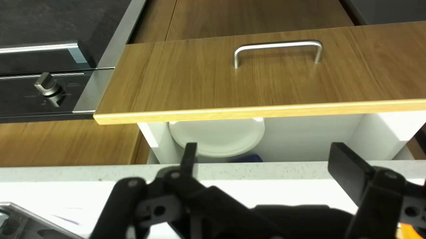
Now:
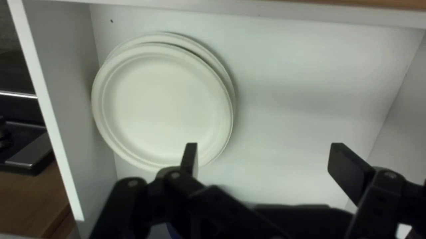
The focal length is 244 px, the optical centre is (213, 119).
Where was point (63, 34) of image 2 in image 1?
out of view
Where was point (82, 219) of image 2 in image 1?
[156, 146]
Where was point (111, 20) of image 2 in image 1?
out of view
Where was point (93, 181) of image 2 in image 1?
hidden
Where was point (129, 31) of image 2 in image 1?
out of view
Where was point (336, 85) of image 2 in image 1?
out of view
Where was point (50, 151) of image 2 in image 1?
hidden
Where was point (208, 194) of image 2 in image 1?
on the gripper
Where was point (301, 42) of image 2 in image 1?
out of view
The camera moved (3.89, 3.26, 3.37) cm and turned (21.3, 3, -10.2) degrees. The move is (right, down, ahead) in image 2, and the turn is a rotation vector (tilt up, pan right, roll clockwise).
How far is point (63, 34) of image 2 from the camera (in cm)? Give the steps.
In image 1: out of view, so can't triangulate
Estimated depth ≈ 24.2 cm
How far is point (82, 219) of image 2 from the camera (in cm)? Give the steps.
In image 1: (156, 146)
Lens distortion: small
With the camera's turn undone = (156, 146) rotated by (-21.3, -3, 10.2) degrees = (122, 233)
Shift in x = 122 - 82 = 40 px
Pixels from centre = 122 - 213 = -91 px
Depth = (focal length * move right - pixels from centre * move ahead) / shift = (244 * 3.89 - (-91) * 3.37) / 40 = (949.16 - (-306.67)) / 40 = 1255.83 / 40 = 31.4 cm
